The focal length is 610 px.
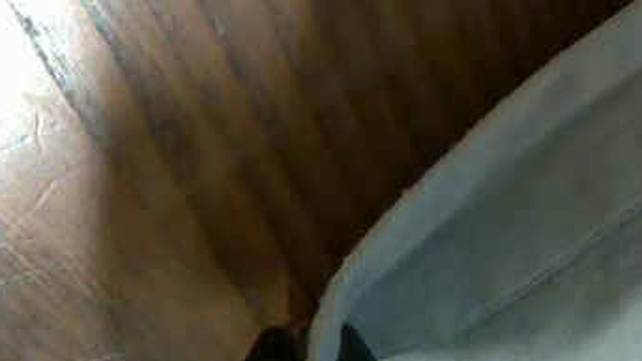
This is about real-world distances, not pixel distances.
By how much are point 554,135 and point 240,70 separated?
4.8 centimetres

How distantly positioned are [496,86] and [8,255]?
8.0 cm

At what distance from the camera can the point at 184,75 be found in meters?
0.086

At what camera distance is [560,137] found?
0.092 meters

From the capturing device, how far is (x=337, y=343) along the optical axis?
88 millimetres

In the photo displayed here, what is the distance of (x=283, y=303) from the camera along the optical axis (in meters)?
0.106

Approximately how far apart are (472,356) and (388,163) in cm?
4.0

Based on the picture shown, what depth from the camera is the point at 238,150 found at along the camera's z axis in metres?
0.093

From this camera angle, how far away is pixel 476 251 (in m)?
0.099

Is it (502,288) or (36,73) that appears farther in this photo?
(502,288)

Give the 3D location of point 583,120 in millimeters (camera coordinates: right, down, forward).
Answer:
(39, -9, 91)

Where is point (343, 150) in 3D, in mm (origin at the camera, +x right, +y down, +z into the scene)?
(3, -5, 96)

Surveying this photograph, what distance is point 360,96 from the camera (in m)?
0.093

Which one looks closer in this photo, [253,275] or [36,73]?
[36,73]

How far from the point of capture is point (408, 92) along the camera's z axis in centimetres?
9.4

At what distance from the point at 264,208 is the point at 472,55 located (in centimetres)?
4.1

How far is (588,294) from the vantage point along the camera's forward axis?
10.9 centimetres

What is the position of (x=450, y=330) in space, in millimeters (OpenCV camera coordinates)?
(22, 26, 106)

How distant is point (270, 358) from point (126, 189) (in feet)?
0.108
